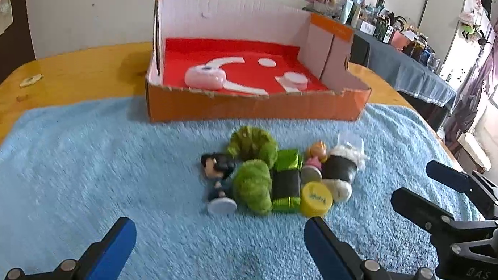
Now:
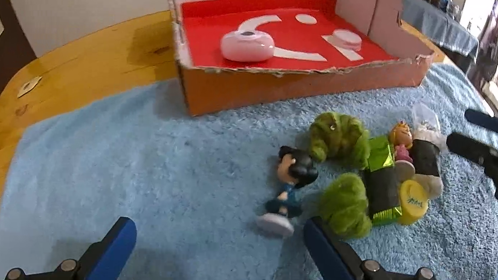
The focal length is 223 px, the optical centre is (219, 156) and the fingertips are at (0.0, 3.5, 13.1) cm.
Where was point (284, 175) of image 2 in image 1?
[210, 171]
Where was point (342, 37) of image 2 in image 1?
[290, 78]
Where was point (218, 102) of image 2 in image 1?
[171, 114]
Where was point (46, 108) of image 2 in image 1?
[42, 100]
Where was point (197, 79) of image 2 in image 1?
[157, 94]
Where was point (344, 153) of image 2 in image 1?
[254, 154]
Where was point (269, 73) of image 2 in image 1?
[205, 94]
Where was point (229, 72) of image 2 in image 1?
[177, 90]
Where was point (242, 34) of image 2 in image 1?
[202, 68]
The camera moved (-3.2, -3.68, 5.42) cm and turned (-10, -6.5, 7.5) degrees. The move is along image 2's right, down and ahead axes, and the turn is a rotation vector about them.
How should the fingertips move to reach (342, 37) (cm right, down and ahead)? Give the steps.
Match in image 1: (290, 78)
Lens distortion: too large to triangulate
Depth by eye ≈ 21.6 cm
Right of the camera ≈ 15.3 cm
Down from the camera ≈ -14.8 cm
Offset = (right, down, depth) - fingertips = (15.3, -14.8, 21.6) - (0.0, 3.5, 13.1) = (15.3, -18.3, 8.5) cm
If I closed now, would that point be between the fingertips? no
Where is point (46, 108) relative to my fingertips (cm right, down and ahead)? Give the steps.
Match in image 1: (42, 100)
Lens distortion: too large to triangulate
Depth by eye ≈ 21.1 cm
Right of the camera ≈ -21.7 cm
Down from the camera ≈ -6.0 cm
Offset = (right, down, depth) - fingertips = (-21.7, -6.0, 21.1) - (0.0, 3.5, 13.1) = (-21.7, -9.5, 8.0) cm
If I closed now, would that point be between the fingertips? no
